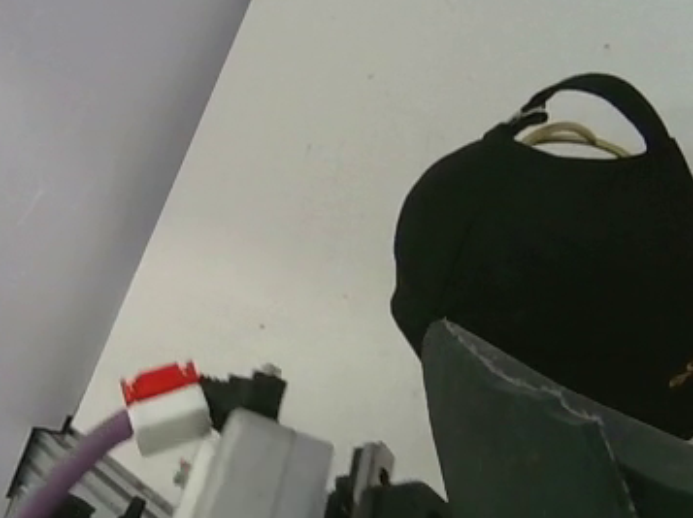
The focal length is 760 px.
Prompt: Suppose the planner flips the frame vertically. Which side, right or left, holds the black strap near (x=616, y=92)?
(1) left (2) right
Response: (2)

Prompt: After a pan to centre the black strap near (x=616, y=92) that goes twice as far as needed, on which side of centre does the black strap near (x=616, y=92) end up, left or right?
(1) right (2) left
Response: (2)

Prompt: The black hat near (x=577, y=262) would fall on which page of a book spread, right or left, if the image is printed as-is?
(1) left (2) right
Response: (2)

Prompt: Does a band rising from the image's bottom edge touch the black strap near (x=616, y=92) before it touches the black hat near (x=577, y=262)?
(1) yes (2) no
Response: (2)

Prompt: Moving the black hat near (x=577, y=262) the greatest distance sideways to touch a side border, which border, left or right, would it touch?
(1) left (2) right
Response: (1)

